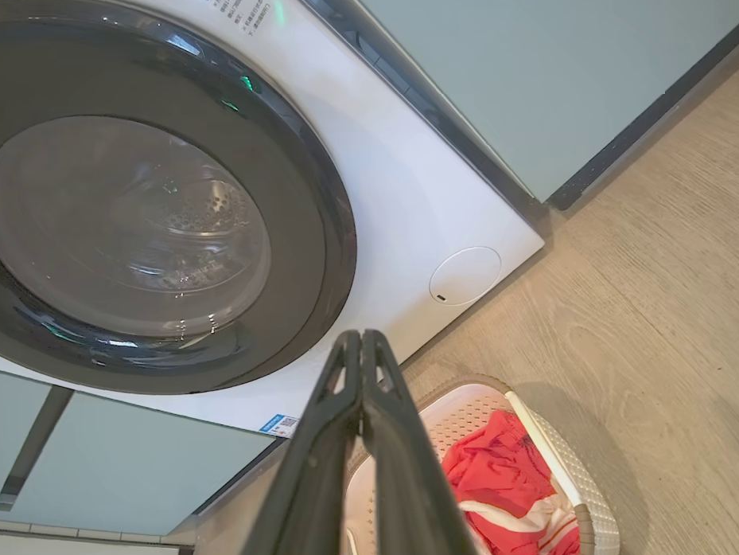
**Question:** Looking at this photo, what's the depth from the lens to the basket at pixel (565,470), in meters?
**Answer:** Depth: 0.336 m.

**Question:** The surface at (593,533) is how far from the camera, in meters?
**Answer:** Its depth is about 0.312 m.

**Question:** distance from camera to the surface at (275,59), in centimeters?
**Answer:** The surface at (275,59) sits about 35.7 cm away.

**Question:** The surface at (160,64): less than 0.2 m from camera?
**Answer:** no

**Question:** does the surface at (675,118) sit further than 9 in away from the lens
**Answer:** yes

